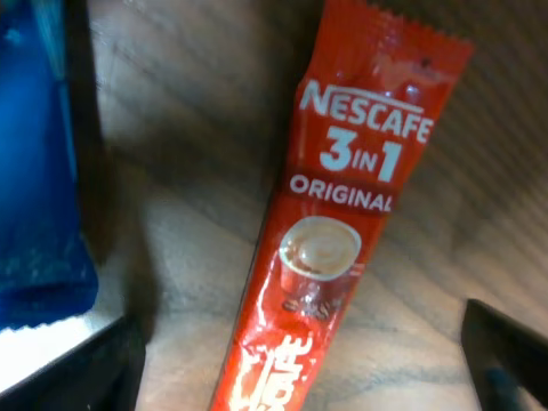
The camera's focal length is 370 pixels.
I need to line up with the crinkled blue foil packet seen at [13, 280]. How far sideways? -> Just about 49 millimeters to the left.
